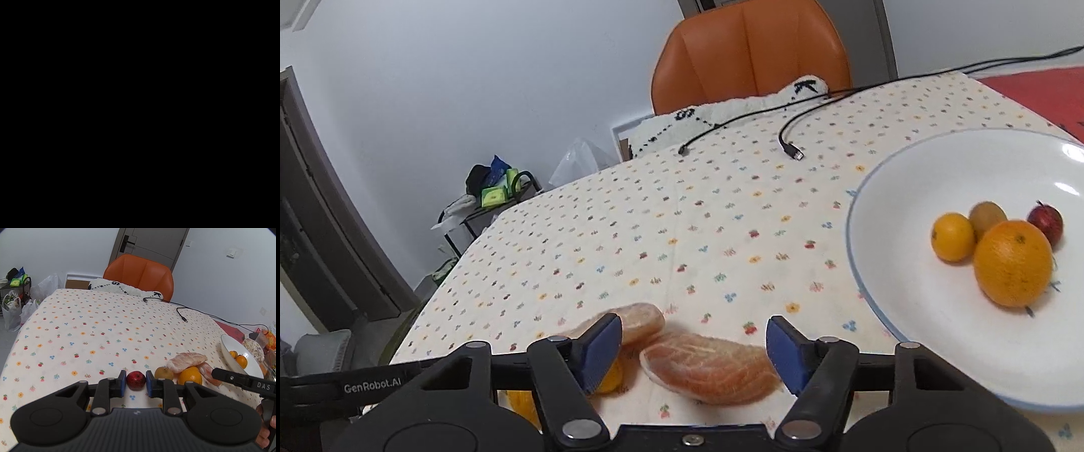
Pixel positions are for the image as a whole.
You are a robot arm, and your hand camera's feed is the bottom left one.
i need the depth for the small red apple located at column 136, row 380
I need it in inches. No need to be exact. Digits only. 6
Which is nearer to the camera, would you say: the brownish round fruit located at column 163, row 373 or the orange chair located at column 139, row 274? brownish round fruit
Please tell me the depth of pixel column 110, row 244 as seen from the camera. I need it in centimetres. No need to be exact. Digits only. 115
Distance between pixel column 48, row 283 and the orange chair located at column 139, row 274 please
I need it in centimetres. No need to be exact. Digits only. 99
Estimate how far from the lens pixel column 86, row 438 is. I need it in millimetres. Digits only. 39
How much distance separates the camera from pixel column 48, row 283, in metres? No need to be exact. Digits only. 1.01
